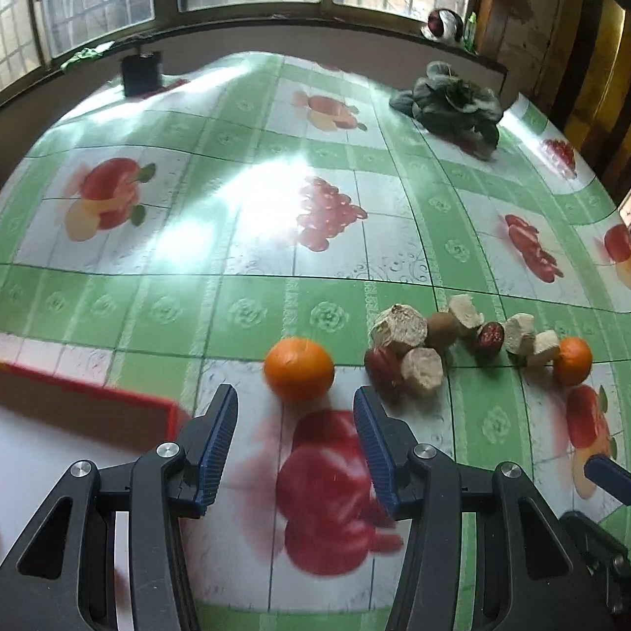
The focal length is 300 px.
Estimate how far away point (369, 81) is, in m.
0.381
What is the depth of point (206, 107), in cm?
26.3
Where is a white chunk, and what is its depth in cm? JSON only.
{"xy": [520, 334], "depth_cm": 15.2}
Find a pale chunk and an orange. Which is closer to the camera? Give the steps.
Pale chunk: at (400, 327), depth ≈ 15.7 cm
Orange: at (299, 370), depth ≈ 13.6 cm
Depths: 13.6 < 15.7
Closer to the camera: orange
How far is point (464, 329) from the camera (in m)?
0.165
